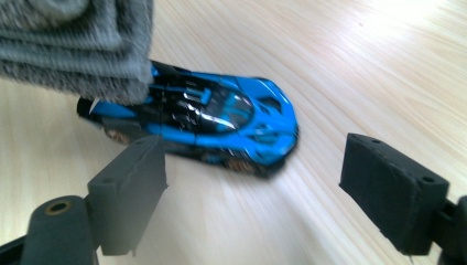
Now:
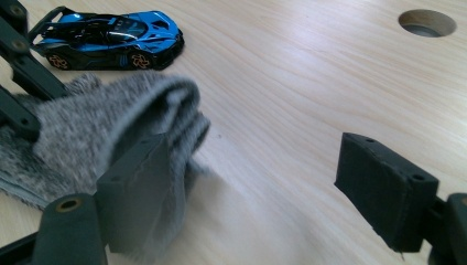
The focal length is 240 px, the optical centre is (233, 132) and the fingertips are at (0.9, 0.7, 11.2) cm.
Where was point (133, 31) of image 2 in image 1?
[233, 113]
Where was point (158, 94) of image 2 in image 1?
out of view
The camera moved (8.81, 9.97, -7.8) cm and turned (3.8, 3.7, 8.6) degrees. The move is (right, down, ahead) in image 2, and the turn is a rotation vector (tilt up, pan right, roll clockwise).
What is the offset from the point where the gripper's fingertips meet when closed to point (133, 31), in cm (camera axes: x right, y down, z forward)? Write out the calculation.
In image 1: (233, 113)
Lens distortion: small
With the camera's turn undone = (233, 113) rotated by (-3.8, -3.7, -8.6) degrees = (216, 130)
Disparity in y = 130 - 31 = 99 px
Pixels from centre = 130 - 132 = -2 px
Depth = (focal length * move down - pixels from centre * move ahead) / disparity = (240 * 9.97 - (-2) * (-7.8)) / 99 = (2392.8 - 15.6) / 99 = 2377.2 / 99 = 24.0 cm
Right of the camera = (x - centre x) * depth / focal length = (133 - 233) * 24.0 / 240 = -10.0 cm
Down from the camera = (y - centre y) * depth / focal length = (31 - 132) * 24.0 / 240 = -10.1 cm
From the fingertips = (right, down, depth) - fingertips = (-10.0, -10.1, 24.0) - (0.9, 0.7, 11.2) = (-10.9, -10.8, 12.8) cm
Between the fingers? no
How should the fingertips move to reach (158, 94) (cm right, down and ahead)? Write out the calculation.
In image 1: out of view, so can't triangulate
Depth by eye: about 12.4 cm
Right of the camera = (x - centre x) * depth / focal length = (158 - 233) * 12.4 / 240 = -3.9 cm
Down from the camera = (y - centre y) * depth / focal length = (94 - 132) * 12.4 / 240 = -2.0 cm
From the fingertips = (right, down, depth) - fingertips = (-3.9, -2.0, 12.4) - (0.9, 0.7, 11.2) = (-4.8, -2.7, 1.2) cm
Between the fingers? no
